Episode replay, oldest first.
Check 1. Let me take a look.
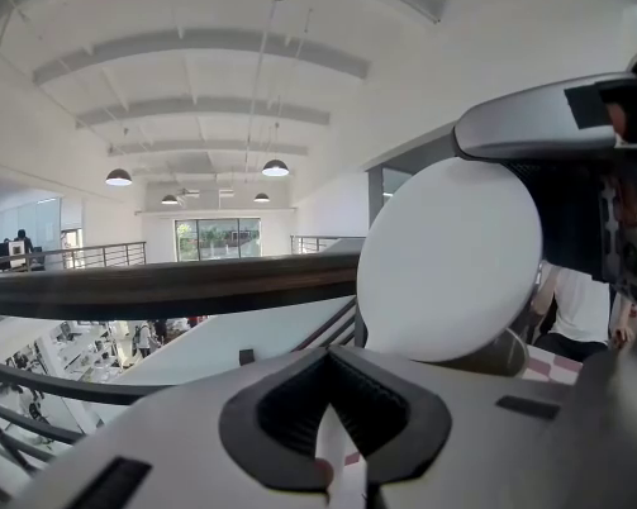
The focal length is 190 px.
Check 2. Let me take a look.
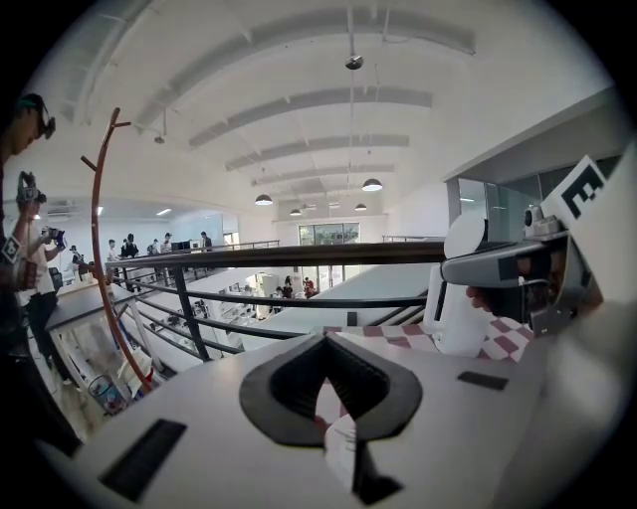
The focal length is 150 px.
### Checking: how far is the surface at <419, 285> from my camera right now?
1.98 metres

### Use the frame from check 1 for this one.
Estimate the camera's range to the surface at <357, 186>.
3.49 metres

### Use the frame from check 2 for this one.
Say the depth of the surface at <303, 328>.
2.25 metres

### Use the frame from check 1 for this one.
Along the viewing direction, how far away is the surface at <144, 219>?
5.05 metres

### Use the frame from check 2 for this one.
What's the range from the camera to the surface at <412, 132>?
2.85 metres

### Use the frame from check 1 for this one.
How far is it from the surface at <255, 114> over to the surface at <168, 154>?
2.90 metres

